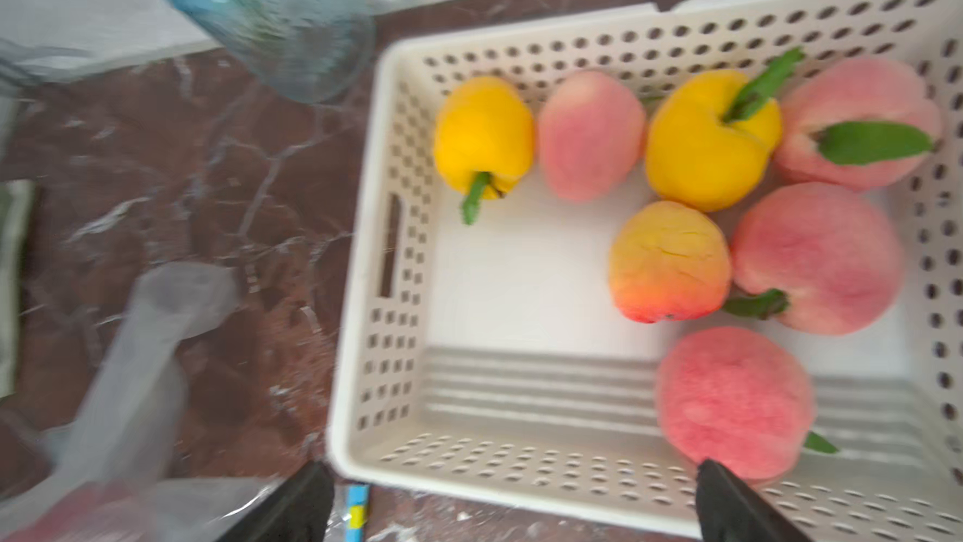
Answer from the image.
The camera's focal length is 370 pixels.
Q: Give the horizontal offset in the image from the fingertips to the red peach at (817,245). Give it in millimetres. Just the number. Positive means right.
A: 153
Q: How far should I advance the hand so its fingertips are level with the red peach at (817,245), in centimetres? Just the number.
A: 10.7
